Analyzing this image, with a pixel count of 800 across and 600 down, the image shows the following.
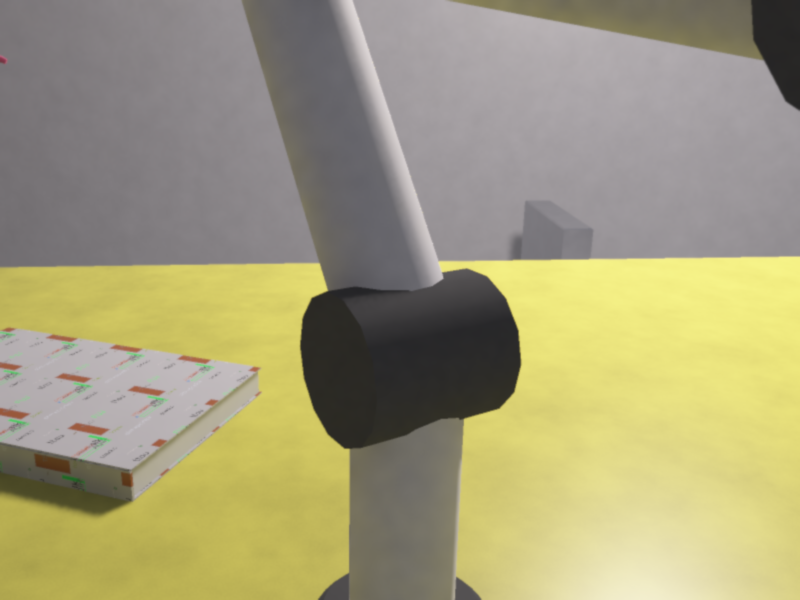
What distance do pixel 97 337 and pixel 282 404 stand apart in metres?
0.224

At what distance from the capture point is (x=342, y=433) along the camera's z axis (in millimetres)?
296

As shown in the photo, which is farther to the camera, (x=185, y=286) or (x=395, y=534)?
(x=185, y=286)

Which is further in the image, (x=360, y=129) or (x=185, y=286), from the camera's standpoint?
(x=185, y=286)

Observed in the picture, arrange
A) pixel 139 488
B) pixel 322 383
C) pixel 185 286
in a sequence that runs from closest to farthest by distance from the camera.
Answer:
pixel 322 383, pixel 139 488, pixel 185 286

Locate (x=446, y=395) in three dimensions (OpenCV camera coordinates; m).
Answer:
(0.016, 0.034, 0.287)

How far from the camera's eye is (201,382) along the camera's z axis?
1.950 feet

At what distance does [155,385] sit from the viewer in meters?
0.587

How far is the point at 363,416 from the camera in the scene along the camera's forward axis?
28.0 cm

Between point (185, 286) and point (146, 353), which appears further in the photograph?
point (185, 286)

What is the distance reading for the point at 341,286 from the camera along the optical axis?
0.300 meters

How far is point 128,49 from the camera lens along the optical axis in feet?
9.423

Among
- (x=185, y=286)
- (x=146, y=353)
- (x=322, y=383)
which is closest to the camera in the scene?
(x=322, y=383)

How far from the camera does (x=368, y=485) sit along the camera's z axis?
30.7cm

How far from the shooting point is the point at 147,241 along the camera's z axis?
3.089 metres

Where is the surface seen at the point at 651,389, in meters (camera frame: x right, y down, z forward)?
(0.201, 0.071, 0.652)

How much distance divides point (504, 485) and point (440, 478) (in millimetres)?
215

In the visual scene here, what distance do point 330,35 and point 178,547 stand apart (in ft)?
0.929

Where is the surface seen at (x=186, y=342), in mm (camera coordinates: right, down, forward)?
(-190, 38, 726)

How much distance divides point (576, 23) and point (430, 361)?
12.1 cm

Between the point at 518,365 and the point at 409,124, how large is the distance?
2627 millimetres

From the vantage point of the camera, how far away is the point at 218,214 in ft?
9.927

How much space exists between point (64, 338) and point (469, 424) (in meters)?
0.341
